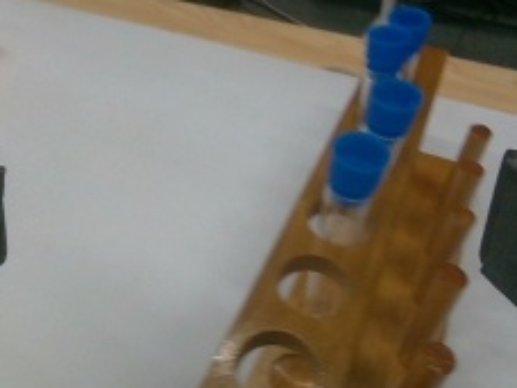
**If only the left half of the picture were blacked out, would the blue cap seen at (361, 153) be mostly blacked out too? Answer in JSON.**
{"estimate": "no"}

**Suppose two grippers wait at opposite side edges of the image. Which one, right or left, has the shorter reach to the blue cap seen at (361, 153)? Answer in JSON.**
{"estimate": "right"}

